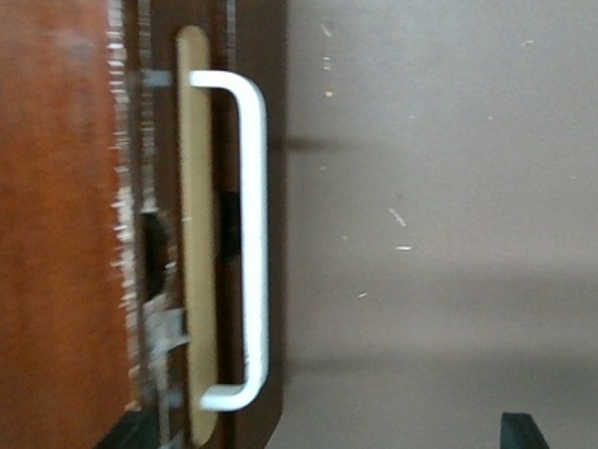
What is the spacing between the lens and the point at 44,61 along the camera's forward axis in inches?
9.18

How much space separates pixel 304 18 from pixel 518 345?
0.282 metres

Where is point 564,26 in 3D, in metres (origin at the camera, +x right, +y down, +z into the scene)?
(0.178, -0.133, 0.371)

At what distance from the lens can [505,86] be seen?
38.7 centimetres

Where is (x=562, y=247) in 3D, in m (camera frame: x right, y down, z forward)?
(0.186, 0.016, 0.396)

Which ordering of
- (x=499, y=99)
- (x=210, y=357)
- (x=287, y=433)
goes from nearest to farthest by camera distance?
1. (x=210, y=357)
2. (x=499, y=99)
3. (x=287, y=433)

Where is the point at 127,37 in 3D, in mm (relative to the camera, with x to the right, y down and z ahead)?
(-64, -71, 228)

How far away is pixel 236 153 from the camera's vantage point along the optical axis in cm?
31.3

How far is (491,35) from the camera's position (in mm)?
383

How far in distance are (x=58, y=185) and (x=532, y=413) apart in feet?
1.174

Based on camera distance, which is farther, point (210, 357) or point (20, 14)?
point (210, 357)

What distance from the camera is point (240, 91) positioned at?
0.887ft

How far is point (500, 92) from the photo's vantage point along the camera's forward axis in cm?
38.8

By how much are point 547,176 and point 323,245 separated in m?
0.168

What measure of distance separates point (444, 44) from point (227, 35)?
0.534 feet

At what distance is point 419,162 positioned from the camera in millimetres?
410

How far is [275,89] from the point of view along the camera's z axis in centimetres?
39.7

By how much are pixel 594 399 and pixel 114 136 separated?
37.2 cm

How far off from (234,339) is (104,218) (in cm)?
11.7

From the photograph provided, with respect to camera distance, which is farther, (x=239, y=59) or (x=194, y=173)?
(x=239, y=59)

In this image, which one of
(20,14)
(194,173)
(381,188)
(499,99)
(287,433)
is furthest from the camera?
(287,433)

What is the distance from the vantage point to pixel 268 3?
374mm

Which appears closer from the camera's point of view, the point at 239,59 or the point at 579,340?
the point at 239,59
